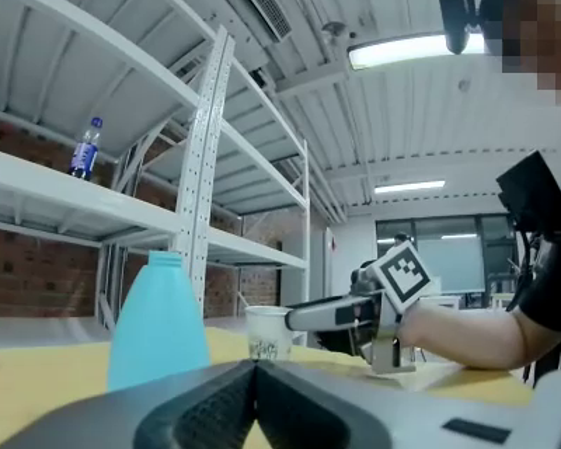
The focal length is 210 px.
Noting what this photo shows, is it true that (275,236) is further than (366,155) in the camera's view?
No

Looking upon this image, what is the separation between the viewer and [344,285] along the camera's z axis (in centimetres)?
479.3

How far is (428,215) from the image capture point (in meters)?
4.495

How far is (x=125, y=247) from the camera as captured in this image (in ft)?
2.741

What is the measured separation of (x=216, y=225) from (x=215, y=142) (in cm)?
97.3

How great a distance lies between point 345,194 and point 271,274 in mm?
2996

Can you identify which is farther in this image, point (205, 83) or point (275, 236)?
point (275, 236)

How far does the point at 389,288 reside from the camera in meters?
0.229

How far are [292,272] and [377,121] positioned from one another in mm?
2172

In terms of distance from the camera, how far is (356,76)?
1831 mm

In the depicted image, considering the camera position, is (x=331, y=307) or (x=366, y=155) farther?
(x=366, y=155)

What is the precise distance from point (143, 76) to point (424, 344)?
90.5cm

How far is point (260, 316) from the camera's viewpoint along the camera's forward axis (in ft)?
0.808

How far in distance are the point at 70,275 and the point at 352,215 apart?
5.263 m

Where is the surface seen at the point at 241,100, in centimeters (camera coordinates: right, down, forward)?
(-20.2, -70.2, 111.5)

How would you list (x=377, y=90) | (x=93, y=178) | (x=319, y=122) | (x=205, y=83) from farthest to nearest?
(x=319, y=122)
(x=377, y=90)
(x=93, y=178)
(x=205, y=83)

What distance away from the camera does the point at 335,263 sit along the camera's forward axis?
504.6 cm

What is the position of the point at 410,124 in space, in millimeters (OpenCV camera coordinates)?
(1678, -1328, 2494)

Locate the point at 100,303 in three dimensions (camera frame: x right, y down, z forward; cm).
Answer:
(-75.0, 31.1, 66.0)

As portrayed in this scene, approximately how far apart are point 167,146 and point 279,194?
794mm

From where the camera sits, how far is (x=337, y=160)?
11.321ft

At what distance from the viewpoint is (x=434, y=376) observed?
22.2cm

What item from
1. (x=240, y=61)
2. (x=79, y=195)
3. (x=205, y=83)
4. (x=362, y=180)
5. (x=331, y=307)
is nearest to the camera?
(x=331, y=307)
